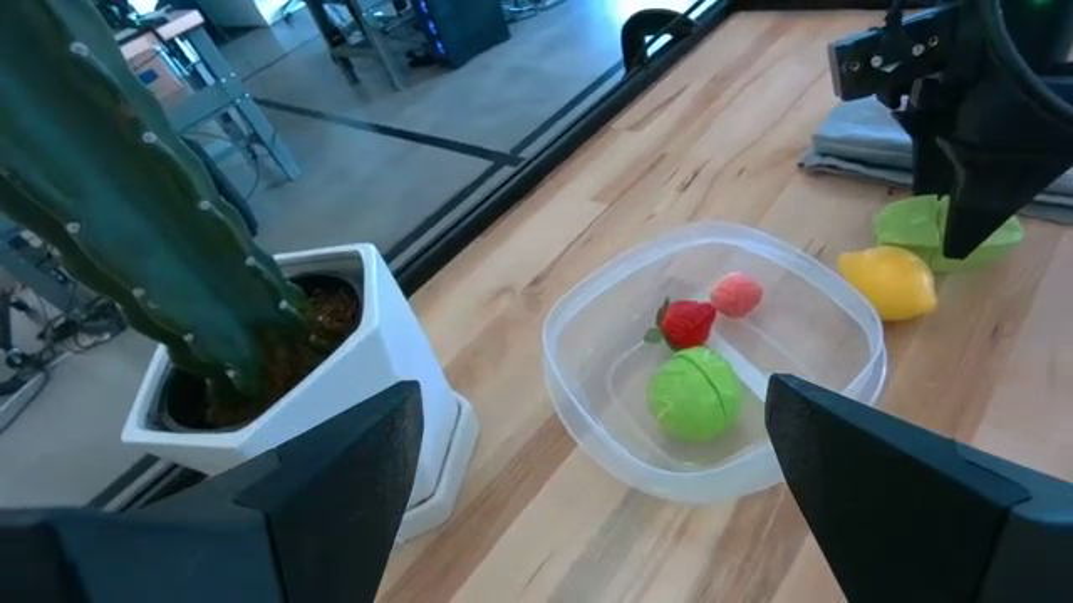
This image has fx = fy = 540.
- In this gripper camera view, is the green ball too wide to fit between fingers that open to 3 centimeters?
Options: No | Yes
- Yes
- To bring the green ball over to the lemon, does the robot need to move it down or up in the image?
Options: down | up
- up
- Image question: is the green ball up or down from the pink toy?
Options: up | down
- down
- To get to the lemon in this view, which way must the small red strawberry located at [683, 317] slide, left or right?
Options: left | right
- right
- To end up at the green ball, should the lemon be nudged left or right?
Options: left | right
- left
